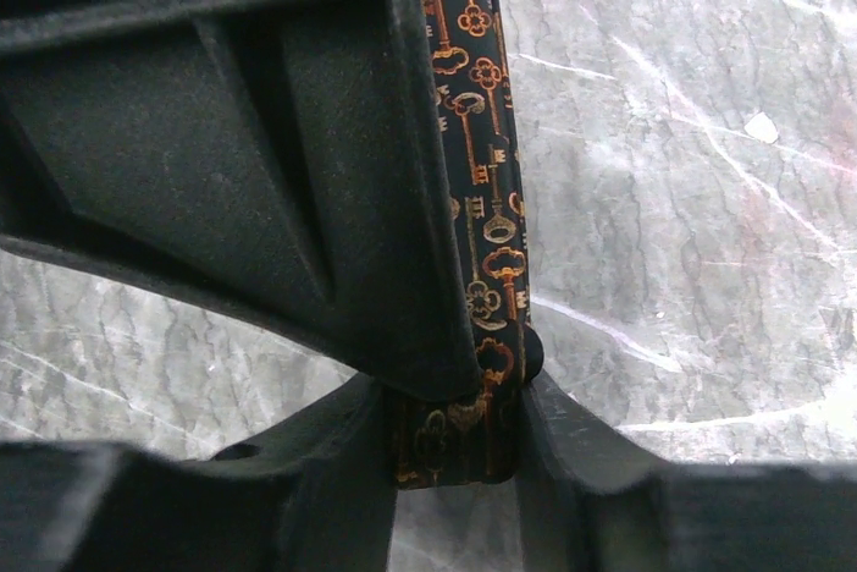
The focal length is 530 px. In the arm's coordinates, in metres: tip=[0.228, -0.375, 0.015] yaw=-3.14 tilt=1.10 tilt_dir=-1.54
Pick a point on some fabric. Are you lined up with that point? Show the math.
Fabric: pixel (453, 439)
Where the gripper would land, going straight down: (461, 358)
Gap right in the picture ≈ 0.001 m
Gap up in the picture ≈ -0.021 m
Picture right, in the arm's axes = (cos(yaw), sin(yaw)) = (cos(-3.14), sin(-3.14)) = (-1.000, -0.002)
Picture up, in the arm's axes = (-sin(yaw), cos(yaw)) = (0.002, -1.000)
Move = gap right × picture right + gap up × picture up = 0.001 × (-1.000, -0.002) + (-0.021) × (0.002, -1.000) = (-0.001, 0.021) m
Target = tip + move = (0.228, -0.375) + (-0.001, 0.021) = (0.227, -0.354) m
Length of the move = √((-0.001)² + 0.021²) = 0.021 m
Lined up (within 0.02 m)? 0.021 ≥ 0.02, so no
